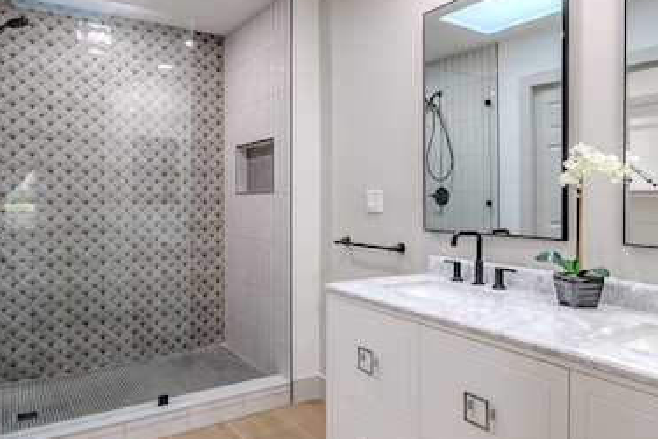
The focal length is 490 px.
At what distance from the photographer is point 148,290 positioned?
3.20 metres

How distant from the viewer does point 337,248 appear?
2.92m

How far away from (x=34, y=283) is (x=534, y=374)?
2730mm

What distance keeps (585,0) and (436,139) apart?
0.80m

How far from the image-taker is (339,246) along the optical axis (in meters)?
2.90

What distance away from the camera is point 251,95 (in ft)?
11.2

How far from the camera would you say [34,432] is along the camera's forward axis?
2.35m

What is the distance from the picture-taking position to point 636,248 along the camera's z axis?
60.0 inches

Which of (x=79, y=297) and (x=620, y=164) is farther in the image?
(x=79, y=297)

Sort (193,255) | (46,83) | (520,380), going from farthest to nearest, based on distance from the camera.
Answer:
(193,255)
(46,83)
(520,380)

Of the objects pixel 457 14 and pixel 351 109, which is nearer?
pixel 457 14

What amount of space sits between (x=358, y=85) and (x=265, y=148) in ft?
3.01

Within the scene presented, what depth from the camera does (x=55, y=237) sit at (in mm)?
2840

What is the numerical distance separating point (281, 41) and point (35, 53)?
138 cm

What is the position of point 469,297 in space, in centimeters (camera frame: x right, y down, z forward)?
(51, 28, 182)

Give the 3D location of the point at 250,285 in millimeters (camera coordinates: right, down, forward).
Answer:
(-558, 455, 3513)

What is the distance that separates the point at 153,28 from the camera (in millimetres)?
2980

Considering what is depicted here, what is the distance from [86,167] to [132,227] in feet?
1.48

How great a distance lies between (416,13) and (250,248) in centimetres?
195

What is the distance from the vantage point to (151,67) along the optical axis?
9.81 ft

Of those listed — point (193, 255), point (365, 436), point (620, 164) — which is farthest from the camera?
point (193, 255)

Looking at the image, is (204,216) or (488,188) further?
(204,216)

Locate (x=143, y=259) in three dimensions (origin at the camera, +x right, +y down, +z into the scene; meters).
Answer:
(-1.18, 0.24, 3.15)
